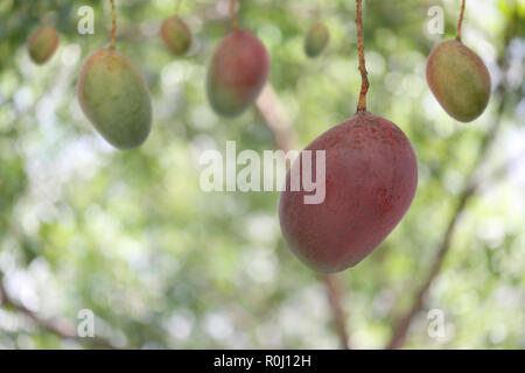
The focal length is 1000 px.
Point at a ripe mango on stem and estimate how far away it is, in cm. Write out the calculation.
Position in the image: (350, 194)
Edges: (306, 264), (394, 125)
Span in pixels = √((394 − 306)² + (264 − 125)²) = 165 px
Actual span ≈ 12.9 cm
Distance = focal length × actual span ÷ span in pixels = 1000 × 12.9 ÷ 165 = 78.2 cm
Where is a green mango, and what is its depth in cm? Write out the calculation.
Position in the image: (116, 98)
Edges: (96, 51), (135, 147)
Span in pixels = √((135 − 96)² + (147 − 51)²) = 104 px
Actual span ≈ 9.7 cm
Distance = focal length × actual span ÷ span in pixels = 1000 × 9.7 ÷ 104 = 93.3 cm
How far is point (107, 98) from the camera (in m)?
0.931
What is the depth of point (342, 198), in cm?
77.8
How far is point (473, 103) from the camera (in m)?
0.852
